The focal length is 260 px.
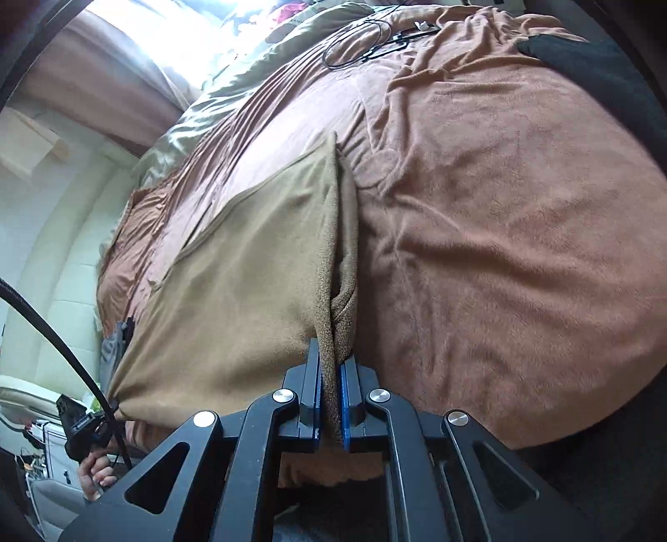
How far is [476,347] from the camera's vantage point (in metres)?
0.14

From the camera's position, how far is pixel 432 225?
18.4cm

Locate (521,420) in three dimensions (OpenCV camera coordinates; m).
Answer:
(0.111, 0.080, 0.110)

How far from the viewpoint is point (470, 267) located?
6.44 inches

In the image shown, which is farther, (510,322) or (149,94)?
(149,94)

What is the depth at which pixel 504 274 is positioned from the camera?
147mm

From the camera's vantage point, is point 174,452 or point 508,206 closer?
point 174,452

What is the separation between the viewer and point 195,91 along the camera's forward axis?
0.96 meters

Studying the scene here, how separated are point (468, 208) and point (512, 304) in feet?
0.26

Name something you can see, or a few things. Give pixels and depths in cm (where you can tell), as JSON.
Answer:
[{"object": "tan garment", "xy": [249, 292]}, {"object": "brown cover", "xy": [520, 229], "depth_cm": 14.5}, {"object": "dark cloth", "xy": [584, 62]}]

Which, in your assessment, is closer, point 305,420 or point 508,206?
point 305,420

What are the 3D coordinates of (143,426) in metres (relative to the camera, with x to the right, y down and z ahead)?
(-0.290, 0.221, 0.292)

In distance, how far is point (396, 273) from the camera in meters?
0.19

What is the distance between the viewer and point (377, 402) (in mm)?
84

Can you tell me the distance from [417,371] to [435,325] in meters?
0.03

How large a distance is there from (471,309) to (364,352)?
7.9cm

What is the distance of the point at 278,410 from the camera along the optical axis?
0.08 metres

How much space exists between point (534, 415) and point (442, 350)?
77 mm
